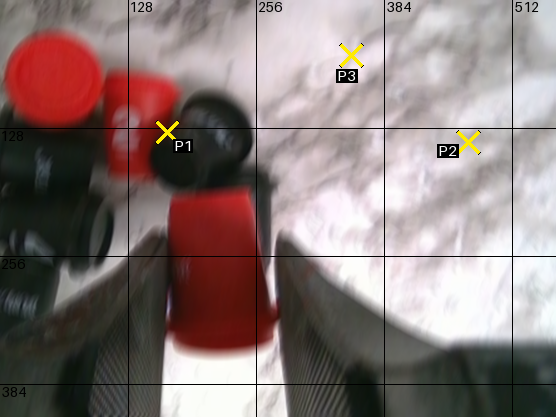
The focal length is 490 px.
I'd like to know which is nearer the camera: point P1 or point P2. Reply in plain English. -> Between point P1 and point P2, the one that comes first in depth is point P1.
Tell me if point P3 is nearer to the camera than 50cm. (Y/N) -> Y
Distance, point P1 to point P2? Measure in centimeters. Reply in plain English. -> The distance separating point P1 and point P2 is roughly 16.4cm.
